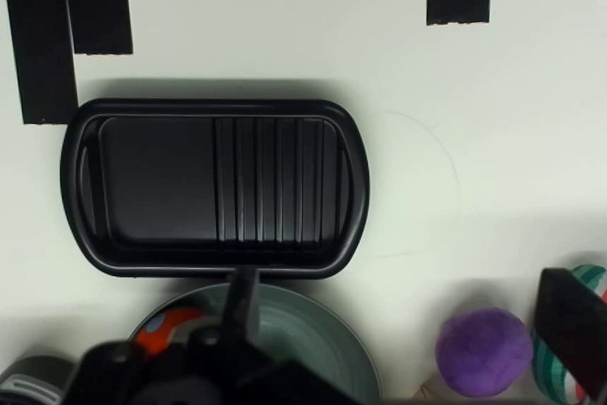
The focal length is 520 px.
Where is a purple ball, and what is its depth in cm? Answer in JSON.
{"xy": [482, 349], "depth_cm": 42.7}
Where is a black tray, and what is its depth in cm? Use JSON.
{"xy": [213, 185], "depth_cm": 45.6}
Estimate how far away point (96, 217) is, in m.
0.457
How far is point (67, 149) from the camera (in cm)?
42.9
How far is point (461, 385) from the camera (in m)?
0.437
